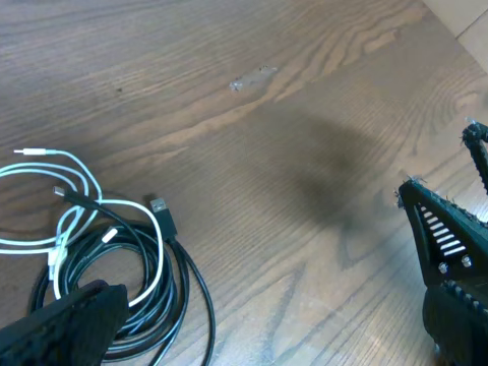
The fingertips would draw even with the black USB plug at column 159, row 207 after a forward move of 20.0 cm.
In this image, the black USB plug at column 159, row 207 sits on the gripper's left.
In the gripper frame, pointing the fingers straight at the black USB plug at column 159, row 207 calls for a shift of 11.2 cm left and 8.6 cm down.
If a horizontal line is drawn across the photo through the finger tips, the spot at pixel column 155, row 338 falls below it.
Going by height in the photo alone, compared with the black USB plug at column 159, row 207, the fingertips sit lower.
